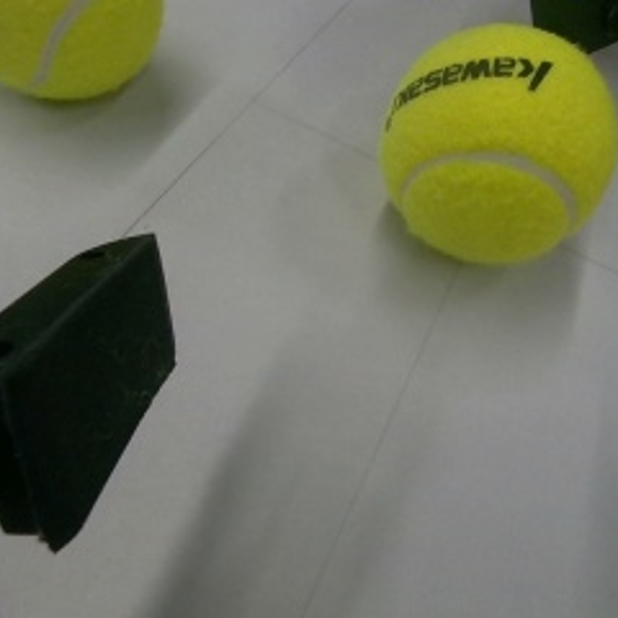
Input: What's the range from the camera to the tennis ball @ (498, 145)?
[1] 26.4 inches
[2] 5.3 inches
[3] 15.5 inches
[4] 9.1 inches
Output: [2]
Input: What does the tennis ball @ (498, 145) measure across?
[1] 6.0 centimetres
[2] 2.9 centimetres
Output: [1]
